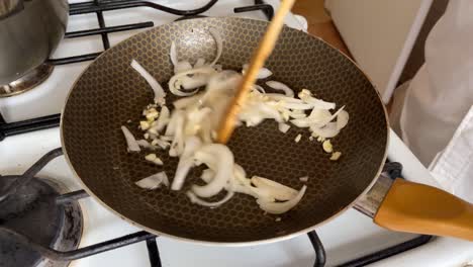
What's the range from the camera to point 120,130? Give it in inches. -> Point 120,130 sits about 29.0 in away.
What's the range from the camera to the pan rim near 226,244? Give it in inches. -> The pan rim near 226,244 sits about 23.5 in away.
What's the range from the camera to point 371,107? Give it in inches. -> Point 371,107 sits about 29.2 in away.
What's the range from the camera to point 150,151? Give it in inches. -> Point 150,151 sits about 28.5 in away.
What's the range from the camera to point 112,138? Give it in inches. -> Point 112,138 sits about 28.6 in away.
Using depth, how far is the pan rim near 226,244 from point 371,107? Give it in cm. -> I'd say 24.3 cm.
